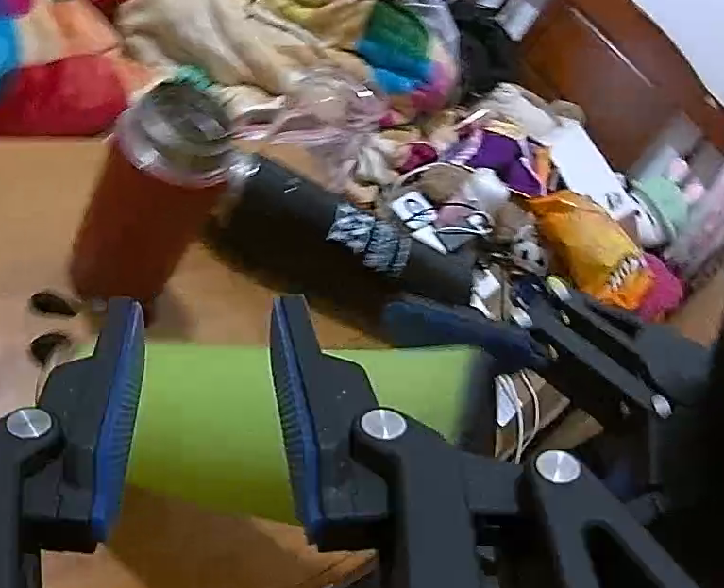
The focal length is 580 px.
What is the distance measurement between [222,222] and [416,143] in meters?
0.681

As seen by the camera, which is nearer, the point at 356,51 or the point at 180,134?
the point at 180,134

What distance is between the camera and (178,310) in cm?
33.8

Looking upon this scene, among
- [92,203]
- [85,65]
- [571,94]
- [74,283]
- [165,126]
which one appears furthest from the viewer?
[571,94]

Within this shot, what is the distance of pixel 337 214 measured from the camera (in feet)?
1.268

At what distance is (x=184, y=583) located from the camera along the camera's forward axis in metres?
0.244

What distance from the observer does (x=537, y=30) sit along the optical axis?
1298 millimetres

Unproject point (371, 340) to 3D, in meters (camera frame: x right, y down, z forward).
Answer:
(0.008, 0.034, 0.427)

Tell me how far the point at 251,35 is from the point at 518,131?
0.650 meters

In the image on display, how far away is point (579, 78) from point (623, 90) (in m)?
0.119

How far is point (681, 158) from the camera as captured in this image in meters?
1.162

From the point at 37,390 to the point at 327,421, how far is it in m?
0.222

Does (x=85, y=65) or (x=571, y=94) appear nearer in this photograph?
(x=85, y=65)

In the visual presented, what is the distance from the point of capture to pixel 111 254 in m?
0.274

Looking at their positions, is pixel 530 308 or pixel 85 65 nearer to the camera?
pixel 530 308

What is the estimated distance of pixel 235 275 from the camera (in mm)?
385

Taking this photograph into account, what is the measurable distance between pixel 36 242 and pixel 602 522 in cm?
32.7

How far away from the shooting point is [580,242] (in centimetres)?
92.1

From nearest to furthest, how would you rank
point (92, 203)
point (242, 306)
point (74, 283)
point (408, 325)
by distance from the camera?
point (408, 325) → point (92, 203) → point (74, 283) → point (242, 306)

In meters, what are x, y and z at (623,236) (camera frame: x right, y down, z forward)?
(0.451, -0.074, 0.920)

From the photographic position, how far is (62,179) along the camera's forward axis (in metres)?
0.342

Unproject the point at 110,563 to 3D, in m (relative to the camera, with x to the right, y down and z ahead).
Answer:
(-0.103, 0.129, 0.228)

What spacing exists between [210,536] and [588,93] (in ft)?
4.291
